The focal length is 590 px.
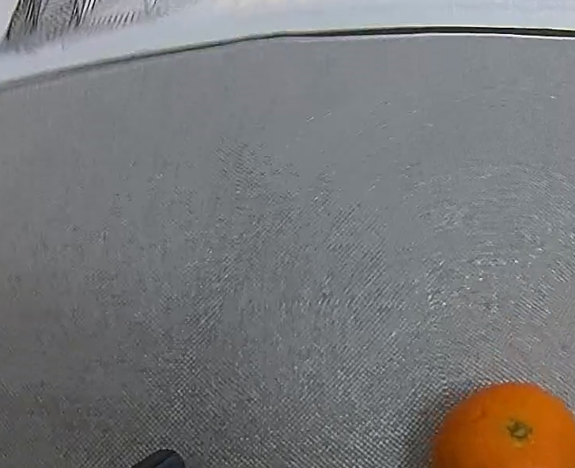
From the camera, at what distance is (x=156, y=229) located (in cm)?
19.6

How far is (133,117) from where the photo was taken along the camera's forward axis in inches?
9.36

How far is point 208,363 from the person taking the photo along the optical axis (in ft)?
0.532

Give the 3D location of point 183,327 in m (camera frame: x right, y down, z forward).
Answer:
(-0.031, 0.027, 0.171)

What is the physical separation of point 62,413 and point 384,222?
4.53 inches

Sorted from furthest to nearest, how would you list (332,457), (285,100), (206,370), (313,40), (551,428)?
(313,40)
(285,100)
(206,370)
(332,457)
(551,428)

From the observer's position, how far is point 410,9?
0.265 m

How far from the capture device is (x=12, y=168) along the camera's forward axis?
0.755 ft

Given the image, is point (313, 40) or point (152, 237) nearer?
point (152, 237)

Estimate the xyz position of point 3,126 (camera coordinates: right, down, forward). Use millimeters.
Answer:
(-135, -54, 253)

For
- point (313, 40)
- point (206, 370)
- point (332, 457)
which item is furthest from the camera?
point (313, 40)

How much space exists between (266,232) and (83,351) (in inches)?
2.71

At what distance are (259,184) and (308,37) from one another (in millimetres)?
93

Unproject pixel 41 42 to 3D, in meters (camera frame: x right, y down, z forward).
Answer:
(-0.138, -0.108, 0.296)

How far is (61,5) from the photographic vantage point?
0.310 meters

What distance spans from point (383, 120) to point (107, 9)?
0.181m

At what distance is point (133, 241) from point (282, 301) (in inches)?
2.28

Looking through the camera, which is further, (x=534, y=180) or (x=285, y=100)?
(x=285, y=100)

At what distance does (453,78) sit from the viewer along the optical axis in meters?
0.230

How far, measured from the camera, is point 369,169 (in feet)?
0.660

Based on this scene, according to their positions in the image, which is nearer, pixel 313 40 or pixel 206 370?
pixel 206 370

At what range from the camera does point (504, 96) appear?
220mm

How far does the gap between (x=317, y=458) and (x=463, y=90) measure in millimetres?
154
